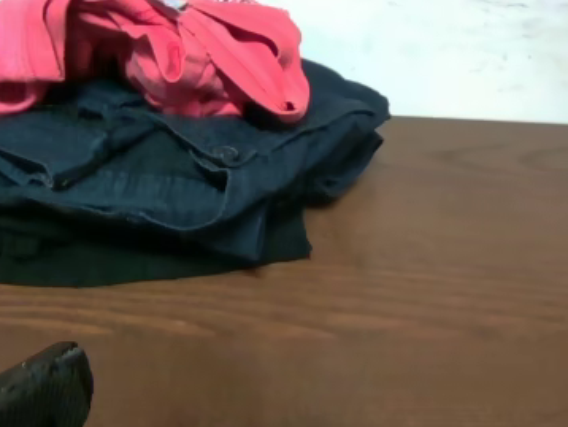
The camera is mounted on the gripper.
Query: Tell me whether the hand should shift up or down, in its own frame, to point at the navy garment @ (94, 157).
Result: down
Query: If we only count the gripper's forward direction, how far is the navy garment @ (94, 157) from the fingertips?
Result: 20.4 cm
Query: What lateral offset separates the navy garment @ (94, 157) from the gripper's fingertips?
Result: 14.0 cm to the left
